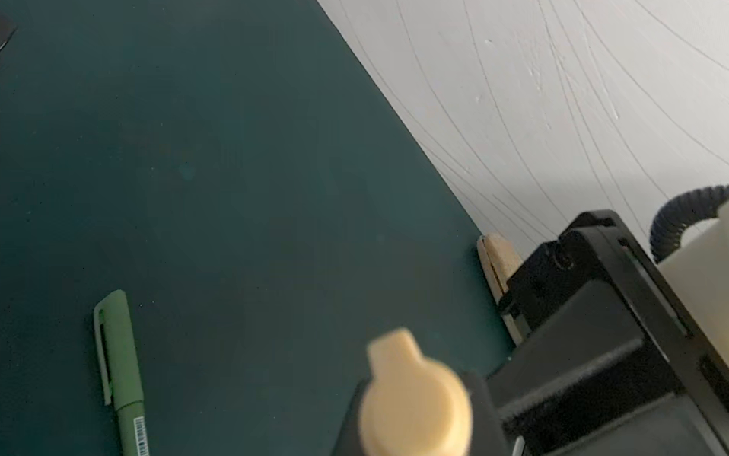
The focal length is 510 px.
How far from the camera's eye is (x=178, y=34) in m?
0.469

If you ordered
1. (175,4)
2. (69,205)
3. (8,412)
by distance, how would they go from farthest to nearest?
(175,4)
(69,205)
(8,412)

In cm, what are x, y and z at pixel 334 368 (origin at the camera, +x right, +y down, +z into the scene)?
(-2.0, 9.3, 41.1)

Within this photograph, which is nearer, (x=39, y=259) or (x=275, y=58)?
(x=39, y=259)

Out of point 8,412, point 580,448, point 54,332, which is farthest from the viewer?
point 54,332

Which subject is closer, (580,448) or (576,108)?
(580,448)

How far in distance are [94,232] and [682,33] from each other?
64.3 cm

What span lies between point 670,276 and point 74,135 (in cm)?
35.1

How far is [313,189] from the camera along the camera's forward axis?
1.635 ft

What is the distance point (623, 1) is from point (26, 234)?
0.646 meters

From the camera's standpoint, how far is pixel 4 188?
30.4cm

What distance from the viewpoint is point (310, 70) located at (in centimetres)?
60.5

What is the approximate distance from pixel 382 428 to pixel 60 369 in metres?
0.269

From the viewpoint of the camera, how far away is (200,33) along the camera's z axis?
492 millimetres

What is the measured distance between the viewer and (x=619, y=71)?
2.018ft

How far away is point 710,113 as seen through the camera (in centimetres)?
58.3

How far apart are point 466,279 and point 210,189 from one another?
1.072ft

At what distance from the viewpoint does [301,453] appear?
1.181ft

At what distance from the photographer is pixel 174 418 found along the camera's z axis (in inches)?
12.40

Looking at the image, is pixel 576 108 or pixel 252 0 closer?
pixel 252 0

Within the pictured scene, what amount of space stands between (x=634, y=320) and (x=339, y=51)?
60.7 centimetres

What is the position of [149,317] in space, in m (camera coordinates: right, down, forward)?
(-0.126, 0.045, 0.331)

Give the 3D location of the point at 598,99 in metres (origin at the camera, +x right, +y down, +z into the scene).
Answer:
(0.310, -0.159, 0.637)
